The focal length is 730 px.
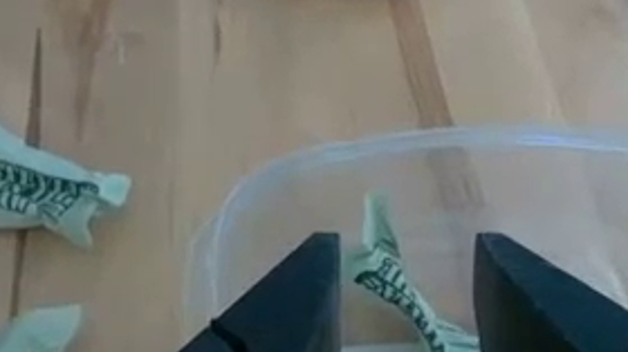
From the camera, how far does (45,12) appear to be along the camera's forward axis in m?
0.235

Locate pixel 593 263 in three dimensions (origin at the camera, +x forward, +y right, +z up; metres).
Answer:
(0.225, 0.087, -0.027)

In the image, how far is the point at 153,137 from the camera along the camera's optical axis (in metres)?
0.219

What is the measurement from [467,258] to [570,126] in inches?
2.77

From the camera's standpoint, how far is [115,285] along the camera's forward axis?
0.640 ft

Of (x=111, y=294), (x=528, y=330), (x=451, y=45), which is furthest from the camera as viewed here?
(x=451, y=45)

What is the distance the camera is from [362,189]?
0.734 feet

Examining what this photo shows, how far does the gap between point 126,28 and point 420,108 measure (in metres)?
0.099

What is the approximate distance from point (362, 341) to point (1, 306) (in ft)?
0.302

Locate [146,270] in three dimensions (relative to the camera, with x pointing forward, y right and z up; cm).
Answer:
(19.9, -4.4, -2.5)

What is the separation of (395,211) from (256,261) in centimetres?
4.5

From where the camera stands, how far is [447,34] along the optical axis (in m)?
0.264

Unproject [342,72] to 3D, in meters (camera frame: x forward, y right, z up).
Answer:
(0.245, 0.010, 0.035)

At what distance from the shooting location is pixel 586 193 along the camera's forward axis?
0.784ft

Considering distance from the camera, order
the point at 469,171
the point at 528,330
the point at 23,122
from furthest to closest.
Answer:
the point at 469,171 → the point at 23,122 → the point at 528,330

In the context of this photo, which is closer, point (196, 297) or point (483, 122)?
point (196, 297)

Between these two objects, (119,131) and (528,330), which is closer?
(528,330)

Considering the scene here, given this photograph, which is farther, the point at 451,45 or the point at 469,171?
the point at 451,45

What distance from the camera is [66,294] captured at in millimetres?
191

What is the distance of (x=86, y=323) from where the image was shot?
0.189m

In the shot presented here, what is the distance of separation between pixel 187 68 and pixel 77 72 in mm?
33

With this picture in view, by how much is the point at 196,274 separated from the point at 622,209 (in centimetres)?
14.0

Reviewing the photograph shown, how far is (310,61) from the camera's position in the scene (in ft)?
0.804
